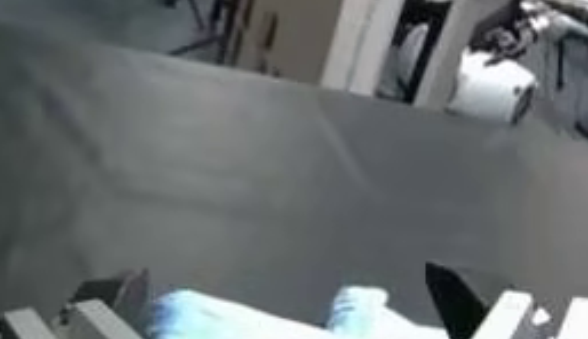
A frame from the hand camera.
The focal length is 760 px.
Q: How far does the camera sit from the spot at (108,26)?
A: ~2.86 m.
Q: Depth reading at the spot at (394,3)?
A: ~1.33 m.
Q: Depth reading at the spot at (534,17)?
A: ~2.24 m.
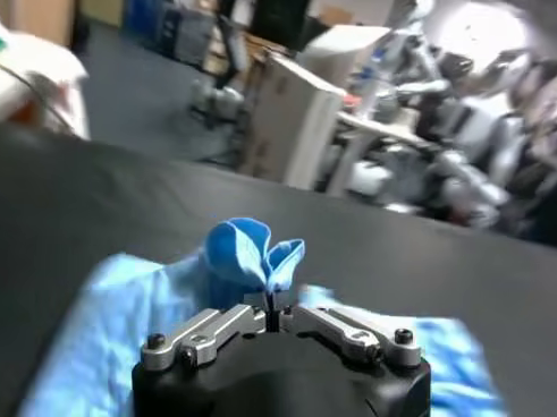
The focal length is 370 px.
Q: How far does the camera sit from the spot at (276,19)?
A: ~2.00 m.
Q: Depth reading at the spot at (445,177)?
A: ~2.16 m.
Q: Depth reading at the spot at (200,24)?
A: ~5.46 m.
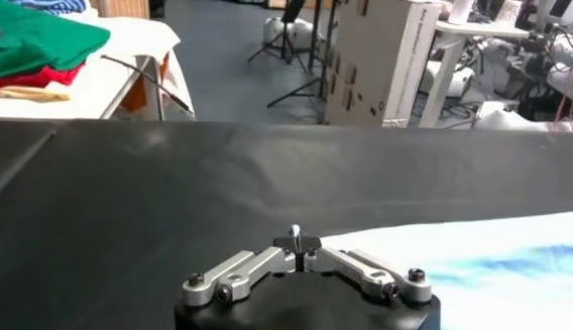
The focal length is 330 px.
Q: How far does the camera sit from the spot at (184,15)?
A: ~4.43 m.
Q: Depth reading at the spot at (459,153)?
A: ~0.44 m.
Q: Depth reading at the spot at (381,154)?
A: ~0.42 m.
